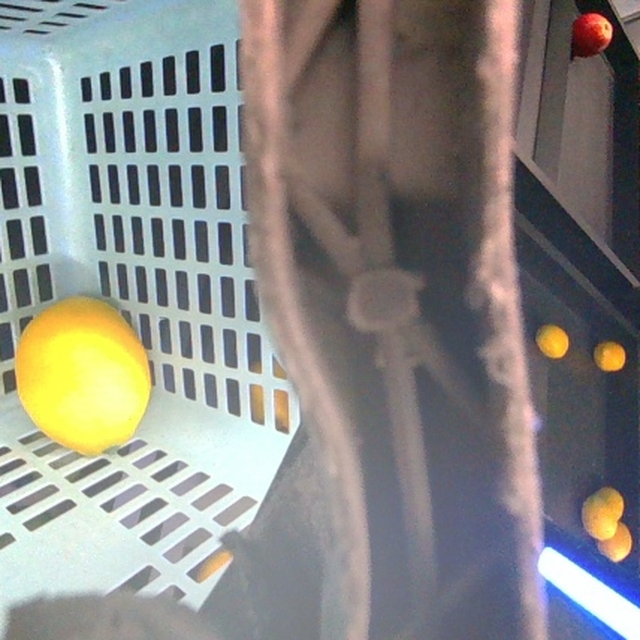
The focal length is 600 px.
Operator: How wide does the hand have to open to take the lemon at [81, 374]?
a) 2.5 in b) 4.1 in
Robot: a
